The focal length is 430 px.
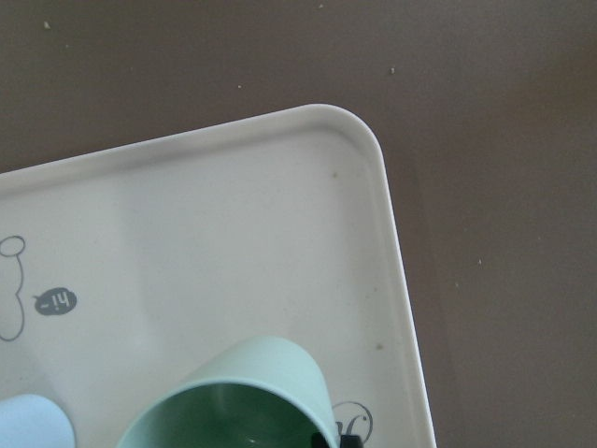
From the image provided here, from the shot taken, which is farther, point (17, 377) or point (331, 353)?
point (17, 377)

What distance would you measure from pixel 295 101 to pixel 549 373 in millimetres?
193

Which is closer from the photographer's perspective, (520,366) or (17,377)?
(520,366)

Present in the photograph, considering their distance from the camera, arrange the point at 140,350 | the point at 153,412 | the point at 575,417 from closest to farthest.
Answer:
the point at 153,412, the point at 575,417, the point at 140,350

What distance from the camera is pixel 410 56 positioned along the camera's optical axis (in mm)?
228

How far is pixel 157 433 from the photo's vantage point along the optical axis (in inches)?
6.82

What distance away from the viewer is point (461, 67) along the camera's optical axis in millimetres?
224

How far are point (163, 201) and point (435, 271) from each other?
155mm

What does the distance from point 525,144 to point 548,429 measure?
5.71 inches

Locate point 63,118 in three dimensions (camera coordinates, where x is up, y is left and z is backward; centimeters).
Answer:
(6.4, 14.2, -26.0)

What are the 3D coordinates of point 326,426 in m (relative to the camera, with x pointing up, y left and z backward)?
(-0.082, -0.011, -0.175)

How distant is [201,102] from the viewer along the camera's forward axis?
24.6 cm

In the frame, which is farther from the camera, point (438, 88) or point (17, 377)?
point (17, 377)

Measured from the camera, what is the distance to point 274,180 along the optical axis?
23.8 centimetres

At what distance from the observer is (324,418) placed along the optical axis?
0.18 m

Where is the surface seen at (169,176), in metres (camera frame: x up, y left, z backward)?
(0.027, 0.074, -0.247)

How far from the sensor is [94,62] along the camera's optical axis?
25.6 centimetres

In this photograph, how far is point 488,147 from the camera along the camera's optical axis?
22.2 cm

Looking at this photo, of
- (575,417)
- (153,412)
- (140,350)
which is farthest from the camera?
(140,350)

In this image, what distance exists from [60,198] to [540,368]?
28.2cm

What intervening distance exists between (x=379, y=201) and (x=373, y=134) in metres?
0.04

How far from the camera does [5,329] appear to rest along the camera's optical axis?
26.5cm

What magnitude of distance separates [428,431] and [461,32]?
20.9 centimetres
